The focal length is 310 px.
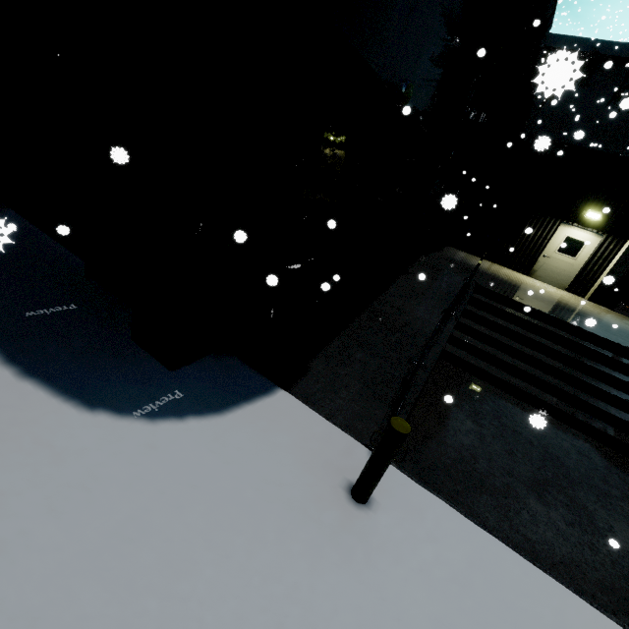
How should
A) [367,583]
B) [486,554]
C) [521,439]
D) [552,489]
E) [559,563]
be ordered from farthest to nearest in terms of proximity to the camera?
[521,439], [552,489], [559,563], [486,554], [367,583]

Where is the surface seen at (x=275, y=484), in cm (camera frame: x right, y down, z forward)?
(-43, 186, 345)

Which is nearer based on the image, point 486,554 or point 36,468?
point 36,468

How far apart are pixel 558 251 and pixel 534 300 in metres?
5.64

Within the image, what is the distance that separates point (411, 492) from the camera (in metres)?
3.87

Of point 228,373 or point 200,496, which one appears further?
point 228,373

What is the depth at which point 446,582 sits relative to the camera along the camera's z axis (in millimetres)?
3080

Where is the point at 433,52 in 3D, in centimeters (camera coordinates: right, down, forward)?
(295, -648, 778)

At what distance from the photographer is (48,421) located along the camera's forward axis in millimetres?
3293

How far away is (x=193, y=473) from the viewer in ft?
10.7

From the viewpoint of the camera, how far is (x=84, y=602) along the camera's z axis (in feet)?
7.31

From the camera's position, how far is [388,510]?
3574mm

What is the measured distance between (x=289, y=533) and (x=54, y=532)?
1947mm

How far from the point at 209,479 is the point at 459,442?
389 cm

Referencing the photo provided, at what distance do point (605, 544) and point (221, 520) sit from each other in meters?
5.01

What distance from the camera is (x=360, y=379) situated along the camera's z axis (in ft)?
17.6

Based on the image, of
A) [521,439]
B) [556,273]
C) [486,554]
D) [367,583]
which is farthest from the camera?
[556,273]

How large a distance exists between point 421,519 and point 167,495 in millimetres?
2755

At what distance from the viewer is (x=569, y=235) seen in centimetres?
1288

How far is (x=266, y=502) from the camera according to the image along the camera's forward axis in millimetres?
3238

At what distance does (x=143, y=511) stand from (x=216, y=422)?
1211mm

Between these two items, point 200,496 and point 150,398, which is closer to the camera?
point 200,496

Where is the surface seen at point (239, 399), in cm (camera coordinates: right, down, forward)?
(-104, 118, 435)
